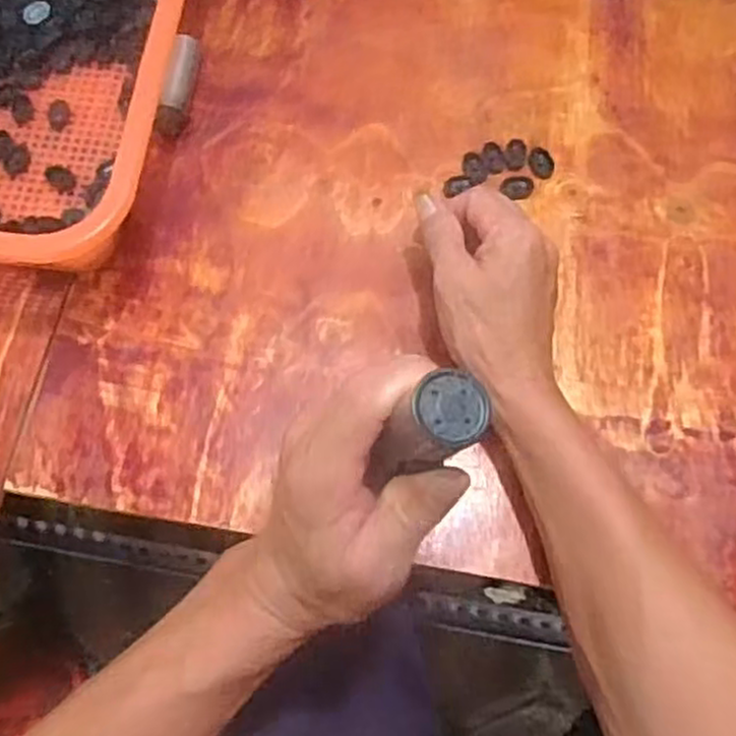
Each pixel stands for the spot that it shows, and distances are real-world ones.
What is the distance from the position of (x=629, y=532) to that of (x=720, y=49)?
39.0cm

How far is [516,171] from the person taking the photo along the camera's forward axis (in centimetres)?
52.4

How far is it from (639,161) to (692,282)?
0.095 metres

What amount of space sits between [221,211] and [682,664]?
37.2cm

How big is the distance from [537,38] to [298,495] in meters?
0.433

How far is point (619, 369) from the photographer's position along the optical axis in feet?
1.605

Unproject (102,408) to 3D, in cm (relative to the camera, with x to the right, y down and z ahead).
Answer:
(-16.6, 2.2, 47.4)

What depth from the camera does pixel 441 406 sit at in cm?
25.5

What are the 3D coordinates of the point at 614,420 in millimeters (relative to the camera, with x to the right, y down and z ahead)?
(147, 28, 478)

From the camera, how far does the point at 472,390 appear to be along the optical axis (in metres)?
0.256

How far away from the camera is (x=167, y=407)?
0.474 meters

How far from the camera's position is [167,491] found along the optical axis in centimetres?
45.5

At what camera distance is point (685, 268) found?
0.512 metres

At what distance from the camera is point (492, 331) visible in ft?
1.390

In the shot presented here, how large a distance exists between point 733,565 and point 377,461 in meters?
0.259

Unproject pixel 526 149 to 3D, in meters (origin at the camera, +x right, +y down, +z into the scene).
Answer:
(0.108, -0.154, 0.529)

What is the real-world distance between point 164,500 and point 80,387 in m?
0.091

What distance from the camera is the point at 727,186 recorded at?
53.1 centimetres
